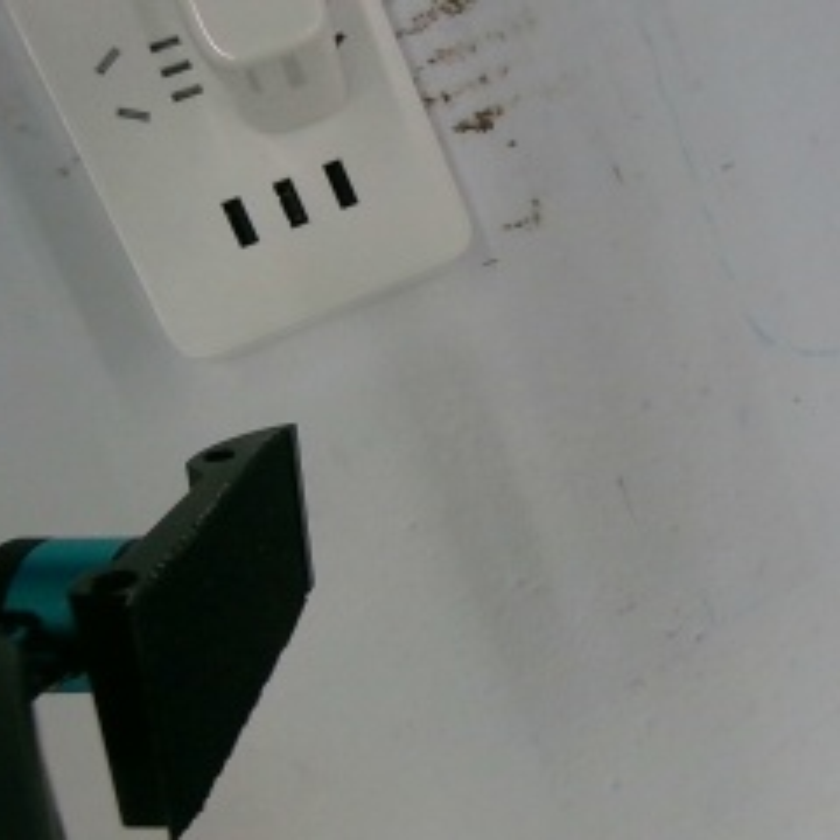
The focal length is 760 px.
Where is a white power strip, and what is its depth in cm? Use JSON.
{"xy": [239, 103], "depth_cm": 19.3}
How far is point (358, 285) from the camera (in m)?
0.20
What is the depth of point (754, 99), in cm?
25.4
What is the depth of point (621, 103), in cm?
24.4
